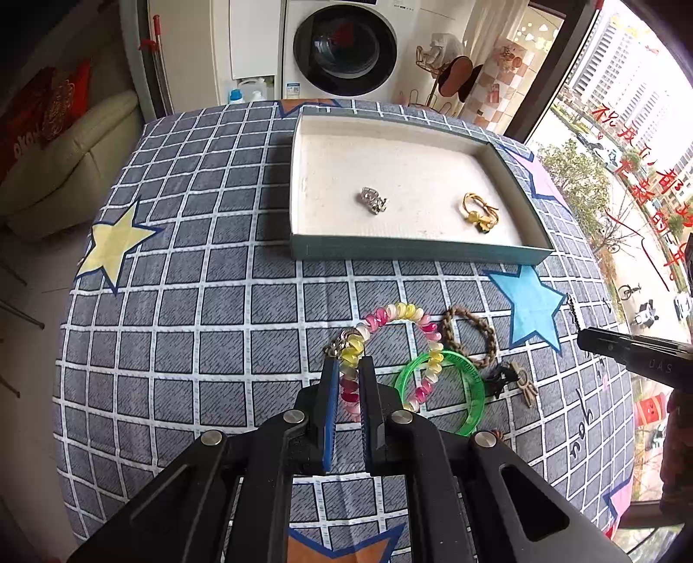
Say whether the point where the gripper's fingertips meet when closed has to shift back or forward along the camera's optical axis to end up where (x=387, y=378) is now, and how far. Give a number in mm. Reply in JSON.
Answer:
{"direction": "forward", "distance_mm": 63}

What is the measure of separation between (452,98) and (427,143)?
109.2 centimetres

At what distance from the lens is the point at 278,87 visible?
1.026 metres

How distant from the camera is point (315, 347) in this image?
19.5cm

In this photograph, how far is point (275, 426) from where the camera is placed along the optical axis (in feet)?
0.228

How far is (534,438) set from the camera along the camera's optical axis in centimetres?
18.1

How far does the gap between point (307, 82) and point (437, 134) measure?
44.15 inches

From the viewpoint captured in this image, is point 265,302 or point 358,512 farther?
point 265,302

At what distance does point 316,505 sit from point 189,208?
293mm

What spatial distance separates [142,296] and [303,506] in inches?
8.54

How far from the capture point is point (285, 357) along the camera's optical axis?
189 mm

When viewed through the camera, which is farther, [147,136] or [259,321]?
[147,136]

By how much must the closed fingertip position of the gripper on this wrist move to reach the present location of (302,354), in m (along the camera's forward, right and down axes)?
(0.061, -0.034, 0.008)

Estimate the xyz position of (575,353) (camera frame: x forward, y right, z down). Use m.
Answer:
(0.227, 0.268, 0.068)

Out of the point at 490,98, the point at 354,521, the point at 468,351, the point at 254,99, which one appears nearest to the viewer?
the point at 354,521

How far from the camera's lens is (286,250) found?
0.746 feet

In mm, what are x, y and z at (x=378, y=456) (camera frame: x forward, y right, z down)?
(63, 8, 44)

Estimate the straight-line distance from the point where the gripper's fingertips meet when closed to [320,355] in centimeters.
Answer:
6.7

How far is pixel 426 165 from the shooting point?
30.6 centimetres

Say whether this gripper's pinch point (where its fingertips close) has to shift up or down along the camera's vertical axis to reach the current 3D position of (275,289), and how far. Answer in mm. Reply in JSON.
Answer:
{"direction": "up", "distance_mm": 40}

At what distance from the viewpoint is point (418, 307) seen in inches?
8.74

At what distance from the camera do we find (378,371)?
0.639ft

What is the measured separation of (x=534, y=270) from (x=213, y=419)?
35.7 cm

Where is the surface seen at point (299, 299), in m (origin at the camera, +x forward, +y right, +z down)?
(0.210, -0.040, 0.002)

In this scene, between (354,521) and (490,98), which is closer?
(354,521)

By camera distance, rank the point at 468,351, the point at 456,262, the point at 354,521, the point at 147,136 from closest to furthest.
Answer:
the point at 354,521, the point at 468,351, the point at 456,262, the point at 147,136

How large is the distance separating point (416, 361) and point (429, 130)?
312 millimetres
